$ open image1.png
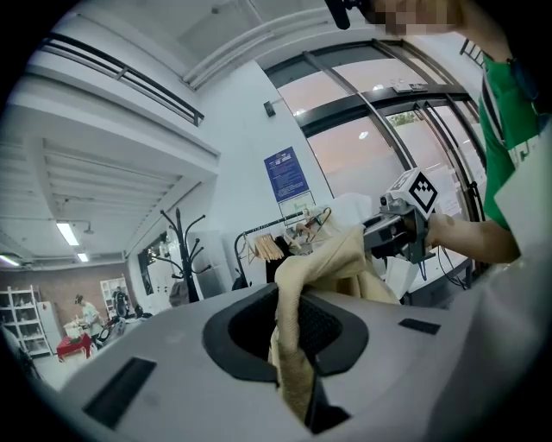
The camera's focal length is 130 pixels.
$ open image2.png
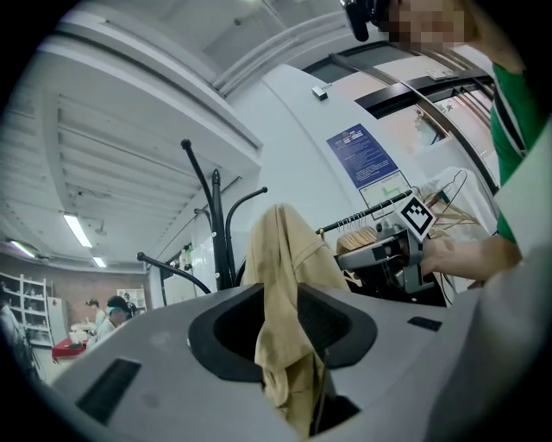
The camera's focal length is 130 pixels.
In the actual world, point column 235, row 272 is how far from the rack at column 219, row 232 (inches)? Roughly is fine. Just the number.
4
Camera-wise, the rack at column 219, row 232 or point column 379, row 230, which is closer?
point column 379, row 230
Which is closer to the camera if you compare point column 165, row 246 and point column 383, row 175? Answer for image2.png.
point column 383, row 175
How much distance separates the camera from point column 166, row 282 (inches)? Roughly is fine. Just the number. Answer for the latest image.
43
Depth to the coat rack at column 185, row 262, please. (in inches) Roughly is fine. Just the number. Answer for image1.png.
25
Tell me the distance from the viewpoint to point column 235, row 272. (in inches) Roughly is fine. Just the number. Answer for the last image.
11
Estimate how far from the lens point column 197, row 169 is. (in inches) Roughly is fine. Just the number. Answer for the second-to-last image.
49
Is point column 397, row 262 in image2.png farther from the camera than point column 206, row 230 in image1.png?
Nope.
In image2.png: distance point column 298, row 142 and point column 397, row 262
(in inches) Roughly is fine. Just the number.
45
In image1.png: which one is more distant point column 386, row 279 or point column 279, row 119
point column 279, row 119
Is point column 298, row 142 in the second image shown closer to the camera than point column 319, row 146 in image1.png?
Yep.
